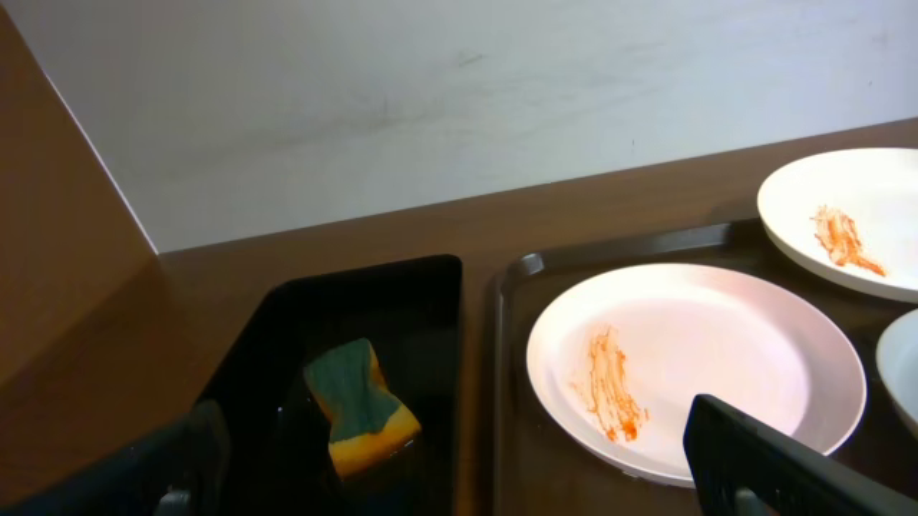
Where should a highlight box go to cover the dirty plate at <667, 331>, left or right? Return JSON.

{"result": "right"}

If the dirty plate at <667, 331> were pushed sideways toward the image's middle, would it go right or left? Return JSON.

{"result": "left"}

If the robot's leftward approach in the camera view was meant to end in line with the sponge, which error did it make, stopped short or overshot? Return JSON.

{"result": "stopped short"}

